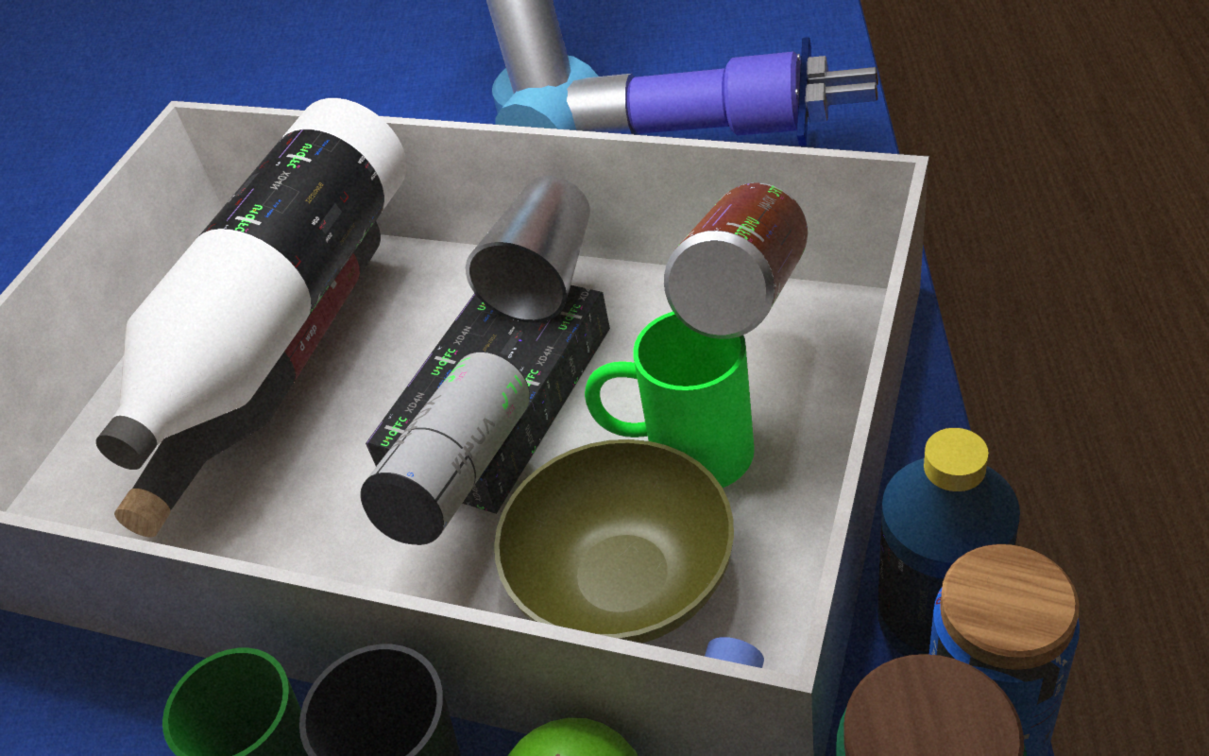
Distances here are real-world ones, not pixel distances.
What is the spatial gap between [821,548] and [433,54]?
0.695 m

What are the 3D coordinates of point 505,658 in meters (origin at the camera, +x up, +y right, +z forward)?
(-0.145, -0.051, 0.630)

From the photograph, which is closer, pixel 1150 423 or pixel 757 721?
pixel 757 721

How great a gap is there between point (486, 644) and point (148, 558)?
0.202 meters

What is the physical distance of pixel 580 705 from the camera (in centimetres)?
64.5

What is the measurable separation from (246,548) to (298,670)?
117 mm

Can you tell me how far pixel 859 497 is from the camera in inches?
25.74

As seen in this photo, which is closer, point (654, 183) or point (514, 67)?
point (654, 183)

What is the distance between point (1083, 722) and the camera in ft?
4.957

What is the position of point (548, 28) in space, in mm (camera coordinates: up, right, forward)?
(277, -45, 965)

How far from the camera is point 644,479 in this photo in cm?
77.6

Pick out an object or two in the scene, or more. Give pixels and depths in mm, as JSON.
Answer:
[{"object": "bottle", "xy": [252, 277], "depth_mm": 765}]

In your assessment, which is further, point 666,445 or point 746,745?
point 666,445

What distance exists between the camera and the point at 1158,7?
8.233ft

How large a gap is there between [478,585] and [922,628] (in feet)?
0.896

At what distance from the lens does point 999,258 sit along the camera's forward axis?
208.1cm

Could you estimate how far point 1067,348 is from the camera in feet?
6.312

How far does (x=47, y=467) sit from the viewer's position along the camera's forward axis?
0.891m
